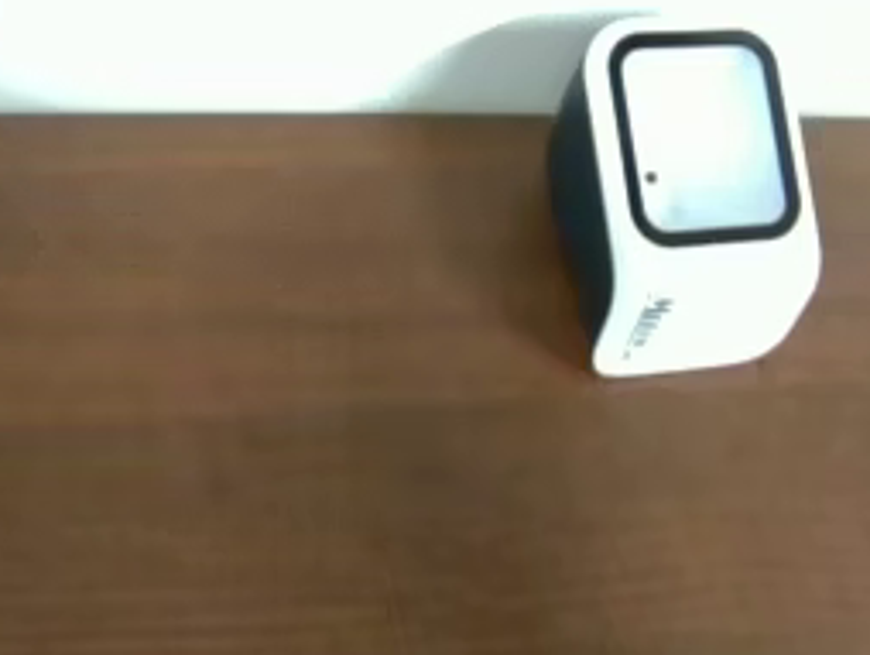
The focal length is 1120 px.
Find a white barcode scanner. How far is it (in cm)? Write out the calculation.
Pixel: (673, 145)
Endpoints: (647, 19), (713, 366)
Apparent size = √((713 − 647)² + (366 − 19)²) = 353 px
Real size ≈ 14.6 cm
Depth = focal length × real size ÷ apparent size = 1120 × 14.6 ÷ 353 = 46.3 cm
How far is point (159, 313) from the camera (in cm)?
46.2
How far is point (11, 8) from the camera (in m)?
0.447
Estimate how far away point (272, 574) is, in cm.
42.3
